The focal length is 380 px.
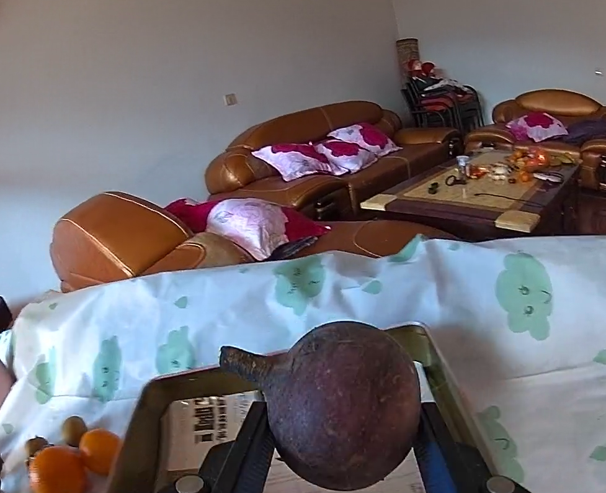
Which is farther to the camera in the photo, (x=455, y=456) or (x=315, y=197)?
(x=315, y=197)

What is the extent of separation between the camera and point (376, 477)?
0.082 m

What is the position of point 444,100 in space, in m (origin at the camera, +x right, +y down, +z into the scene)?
(1.391, -1.556, 3.540)

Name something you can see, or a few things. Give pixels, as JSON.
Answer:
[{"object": "stubby stem", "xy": [247, 364]}]

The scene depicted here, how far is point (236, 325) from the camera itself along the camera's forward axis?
11.68 inches

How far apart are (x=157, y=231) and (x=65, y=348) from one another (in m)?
0.910

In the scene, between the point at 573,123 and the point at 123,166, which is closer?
the point at 123,166

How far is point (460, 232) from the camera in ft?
4.528

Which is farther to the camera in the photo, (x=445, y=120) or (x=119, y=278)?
(x=445, y=120)

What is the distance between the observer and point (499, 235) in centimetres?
126.1

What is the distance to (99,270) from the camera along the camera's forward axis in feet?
4.073

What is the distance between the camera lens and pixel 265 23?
2.879 m

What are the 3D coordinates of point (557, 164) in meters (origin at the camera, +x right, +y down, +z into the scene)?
(1.397, -0.525, 1.772)

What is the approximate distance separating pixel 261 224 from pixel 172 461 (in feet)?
3.900

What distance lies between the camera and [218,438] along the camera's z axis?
0.764 feet

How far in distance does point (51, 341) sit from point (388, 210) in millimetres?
1425

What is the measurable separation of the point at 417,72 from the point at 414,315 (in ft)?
13.907

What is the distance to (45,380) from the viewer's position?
1.101ft
